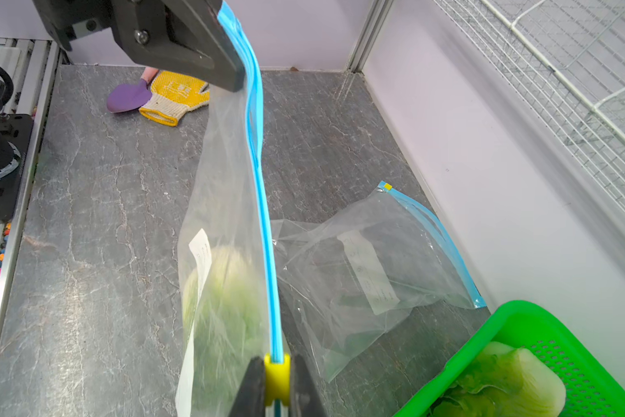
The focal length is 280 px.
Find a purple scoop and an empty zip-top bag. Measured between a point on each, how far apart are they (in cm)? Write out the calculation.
Purple scoop: pixel (128, 96), depth ≈ 54.0 cm
Empty zip-top bag: pixel (367, 267), depth ≈ 46.9 cm
Gap in the image plane ≈ 53.5 cm
Depth gap = 54.0 - 46.9 = 7.1 cm
Straight-line distance = √(gap in the image plane² + depth gap²) = √(53.5² + 7.1²) = 54.0 cm
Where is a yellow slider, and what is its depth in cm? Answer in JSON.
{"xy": [276, 378], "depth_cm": 8.4}
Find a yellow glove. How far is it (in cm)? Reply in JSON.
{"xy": [174, 95], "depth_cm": 56.8}
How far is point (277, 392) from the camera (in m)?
0.082
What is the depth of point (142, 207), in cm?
44.4
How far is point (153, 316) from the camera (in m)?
0.371
